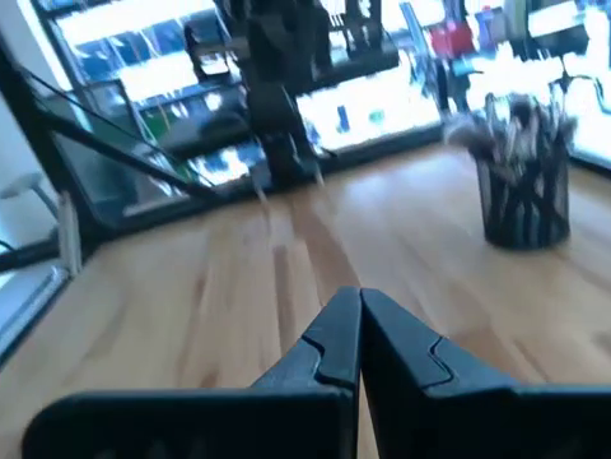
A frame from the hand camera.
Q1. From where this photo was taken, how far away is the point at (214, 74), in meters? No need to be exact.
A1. Around 0.39 meters

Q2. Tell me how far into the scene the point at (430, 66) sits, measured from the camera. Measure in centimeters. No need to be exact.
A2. Around 264 centimeters

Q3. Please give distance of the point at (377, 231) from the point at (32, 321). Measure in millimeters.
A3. Around 458 millimeters

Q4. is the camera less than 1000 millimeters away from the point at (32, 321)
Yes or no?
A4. Yes

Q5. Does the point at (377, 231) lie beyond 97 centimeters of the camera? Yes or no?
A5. No

